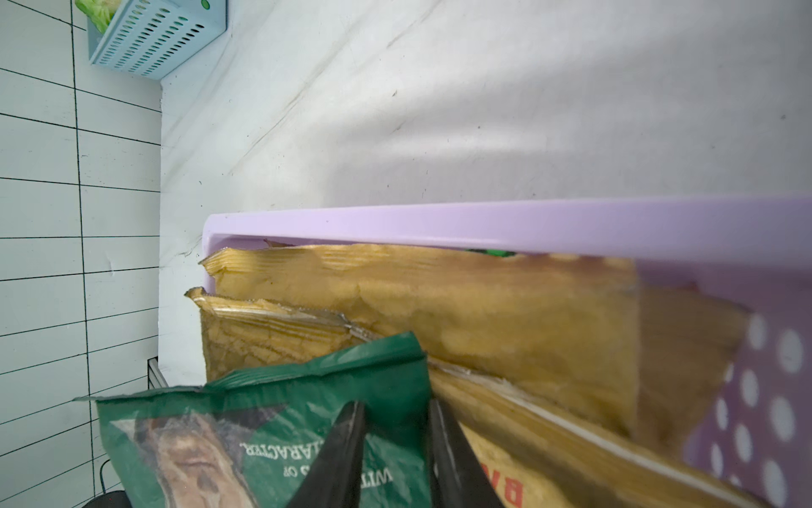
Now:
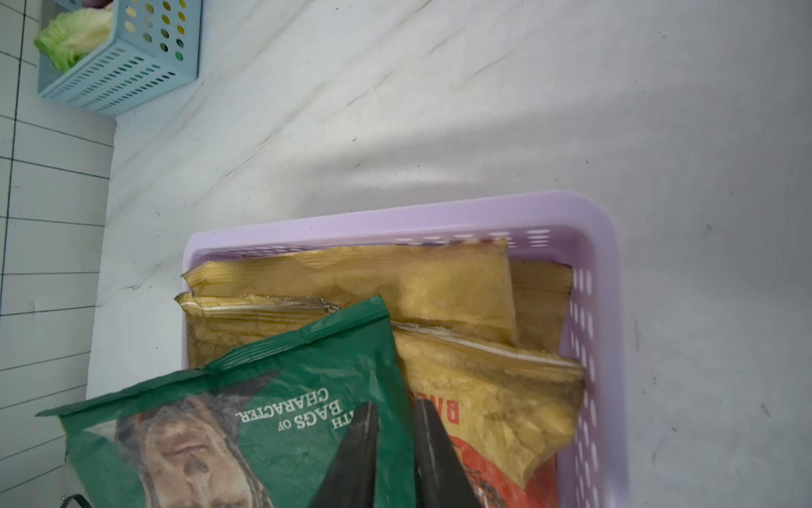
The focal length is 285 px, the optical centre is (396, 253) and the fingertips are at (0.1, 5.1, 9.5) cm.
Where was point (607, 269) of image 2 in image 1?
out of view
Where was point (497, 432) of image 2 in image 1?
out of view
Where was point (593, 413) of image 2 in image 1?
out of view
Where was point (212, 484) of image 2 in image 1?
[223, 505]
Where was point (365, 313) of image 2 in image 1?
[392, 351]
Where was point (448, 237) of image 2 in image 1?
[523, 250]
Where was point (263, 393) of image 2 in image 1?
[266, 430]
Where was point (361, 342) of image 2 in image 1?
[384, 390]
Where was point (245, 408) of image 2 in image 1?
[248, 441]
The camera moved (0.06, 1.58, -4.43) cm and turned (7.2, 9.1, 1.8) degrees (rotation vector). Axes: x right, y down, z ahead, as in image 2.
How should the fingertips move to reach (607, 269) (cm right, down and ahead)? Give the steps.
Same point in image 1: out of view, so can't triangulate
Depth by eye: about 9.1 cm
Right of the camera = (x - centre x) * depth / focal length = (607 - 396) * 9.1 / 285 = 6.7 cm
Down from the camera = (y - centre y) * depth / focal length = (269 - 253) * 9.1 / 285 = 0.5 cm
From the fingertips = (right, down, depth) - fingertips = (6.7, 0.5, 9.1) - (0.1, 5.1, 9.5) = (6.6, -4.6, -0.4) cm
Between the fingers? no
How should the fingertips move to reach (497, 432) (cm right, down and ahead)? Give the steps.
Same point in image 1: out of view, so can't triangulate
Depth by eye: about 11.8 cm
Right of the camera: about 4.2 cm
Down from the camera: about 6.9 cm
From the fingertips = (right, down, depth) - fingertips = (4.2, 6.9, 11.8) - (0.1, 5.1, 9.5) = (4.1, 1.8, 2.3) cm
Between the fingers? no
